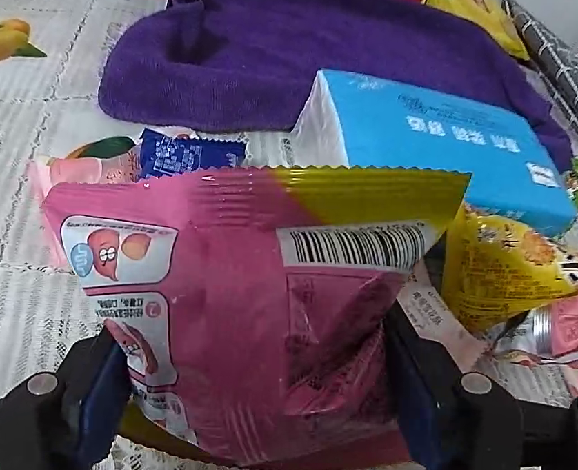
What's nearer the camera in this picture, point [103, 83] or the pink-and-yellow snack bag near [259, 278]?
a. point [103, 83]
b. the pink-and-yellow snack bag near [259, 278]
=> b. the pink-and-yellow snack bag near [259, 278]
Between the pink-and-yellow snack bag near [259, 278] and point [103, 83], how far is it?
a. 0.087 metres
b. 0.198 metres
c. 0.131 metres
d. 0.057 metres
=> b. 0.198 metres
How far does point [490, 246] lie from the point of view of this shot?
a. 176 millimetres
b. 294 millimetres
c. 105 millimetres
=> a. 176 millimetres
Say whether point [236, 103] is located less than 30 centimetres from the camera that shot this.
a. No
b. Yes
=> b. Yes
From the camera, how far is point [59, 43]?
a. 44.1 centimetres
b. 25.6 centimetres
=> b. 25.6 centimetres
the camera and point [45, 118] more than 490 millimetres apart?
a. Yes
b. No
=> b. No
